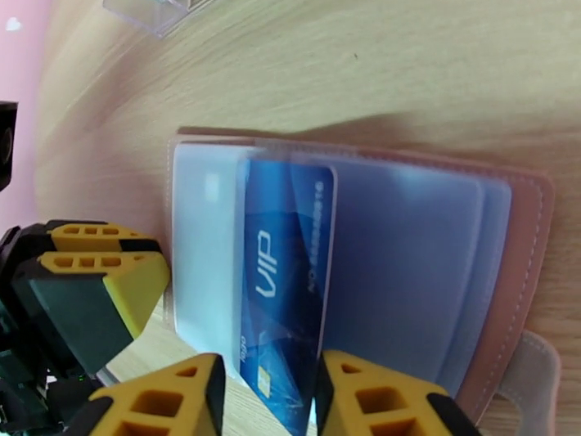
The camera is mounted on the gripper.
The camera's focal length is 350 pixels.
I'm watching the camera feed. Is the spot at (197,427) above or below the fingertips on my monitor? Below
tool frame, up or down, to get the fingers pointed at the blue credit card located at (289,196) up
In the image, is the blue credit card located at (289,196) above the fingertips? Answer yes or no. Yes
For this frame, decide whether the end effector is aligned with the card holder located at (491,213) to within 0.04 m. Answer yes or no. No
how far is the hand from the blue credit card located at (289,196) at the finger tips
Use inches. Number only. 1.9
